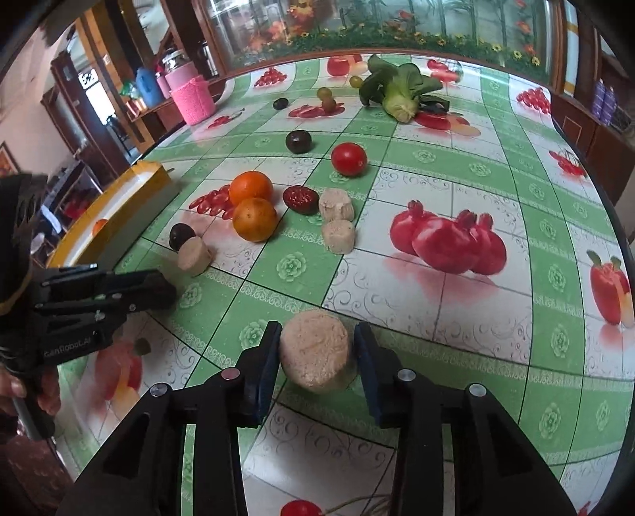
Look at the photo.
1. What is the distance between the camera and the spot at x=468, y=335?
11.3 cm
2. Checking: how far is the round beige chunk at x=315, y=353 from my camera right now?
10.1 cm
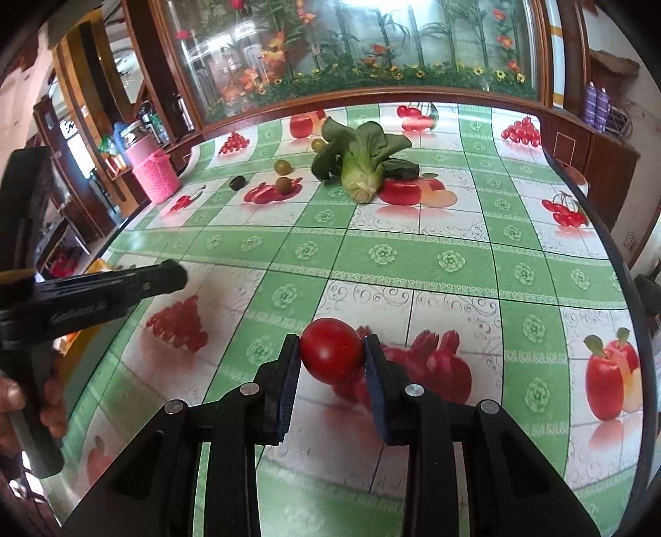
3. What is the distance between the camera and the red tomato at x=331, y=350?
10.1 cm
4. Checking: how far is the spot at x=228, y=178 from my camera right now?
40.7 cm
